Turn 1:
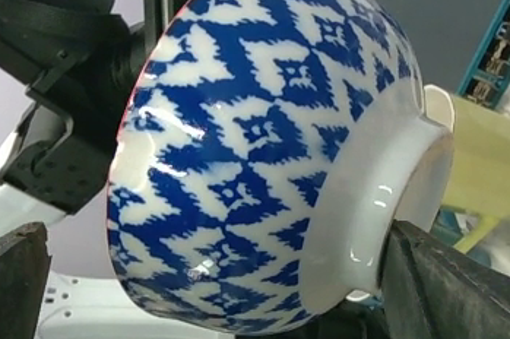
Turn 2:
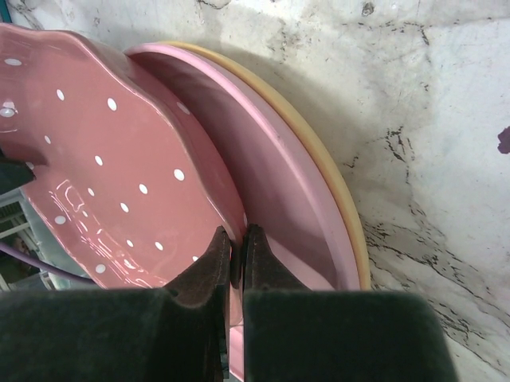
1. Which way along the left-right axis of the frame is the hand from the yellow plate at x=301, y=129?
left
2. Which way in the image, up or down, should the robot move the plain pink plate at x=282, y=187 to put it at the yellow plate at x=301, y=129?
up
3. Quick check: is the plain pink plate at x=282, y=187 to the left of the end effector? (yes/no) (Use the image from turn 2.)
no
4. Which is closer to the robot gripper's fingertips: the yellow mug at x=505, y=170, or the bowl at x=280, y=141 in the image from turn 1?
bowl
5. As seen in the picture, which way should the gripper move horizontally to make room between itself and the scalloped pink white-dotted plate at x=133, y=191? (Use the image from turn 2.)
right
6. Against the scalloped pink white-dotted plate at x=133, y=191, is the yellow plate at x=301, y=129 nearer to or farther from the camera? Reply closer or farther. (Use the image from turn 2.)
closer
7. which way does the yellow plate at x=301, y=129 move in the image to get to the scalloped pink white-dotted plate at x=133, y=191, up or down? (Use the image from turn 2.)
down
